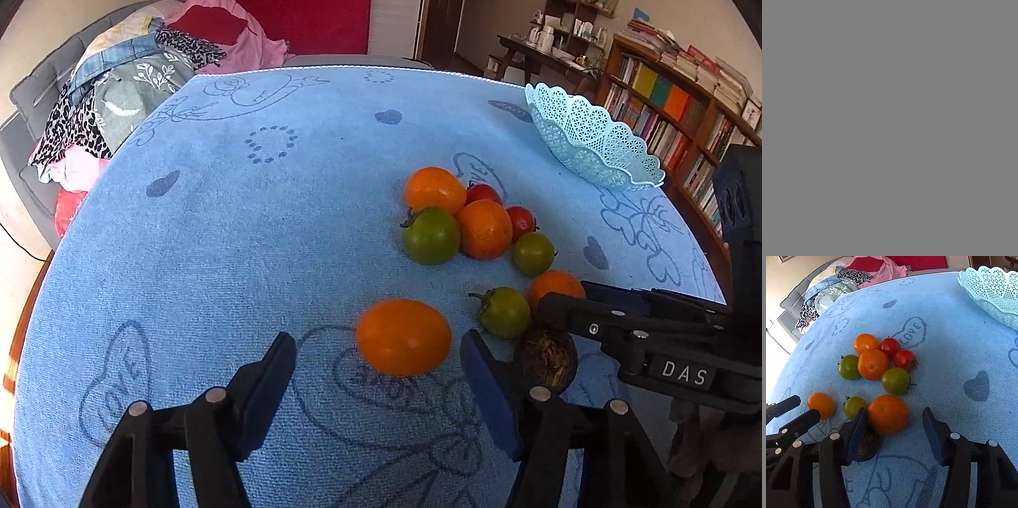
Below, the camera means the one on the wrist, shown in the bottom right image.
straight-line distance the large orange @ (888, 414) to the dark wrinkled fruit @ (866, 444) - 3.5 cm.
camera depth of the small green tomato @ (854, 407) - 13.6 cm.
measured depth of the dark wrinkled fruit @ (866, 444) - 11.1 cm.
further back: the surface at (804, 397) or the surface at (853, 473) - The surface at (804, 397).
the large orange @ (888, 414) depth (from camera) - 11.2 cm.
distant one of the surface at (786, 327), the surface at (915, 307) - The surface at (786, 327).
